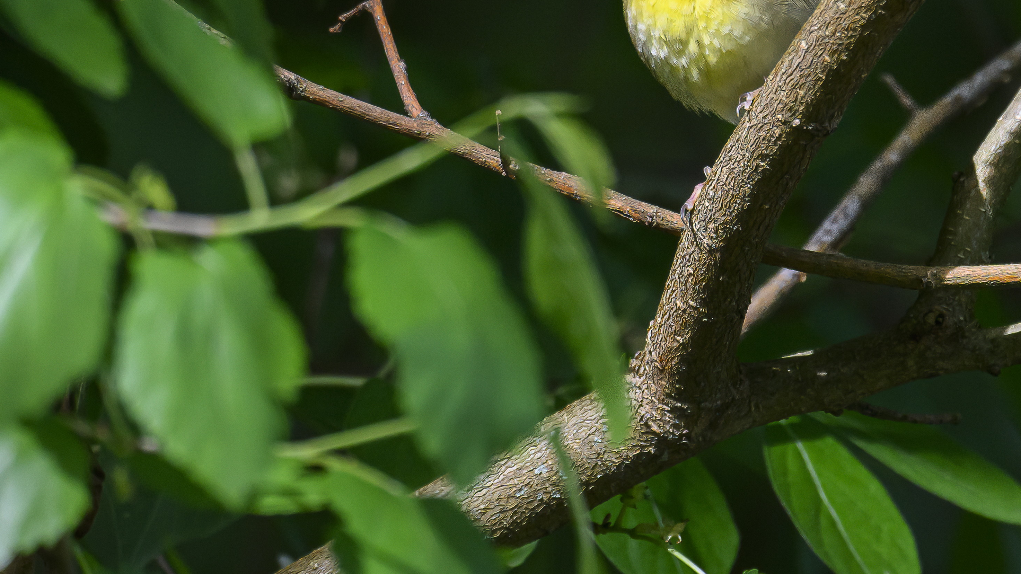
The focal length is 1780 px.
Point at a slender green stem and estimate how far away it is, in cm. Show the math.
Position in the image: (347, 439)
Endpoints: (275, 454), (414, 423)
Size in pixels = √((414 - 275)² + (454 - 423)²) = 142 px
Actual size ≈ 2.9 cm
Depth = focal length × actual size / size in pixels = 1780 × 2.9 / 142 = 36.4 cm
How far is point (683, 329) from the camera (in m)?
0.483
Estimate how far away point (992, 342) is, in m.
0.499
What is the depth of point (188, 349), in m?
0.317
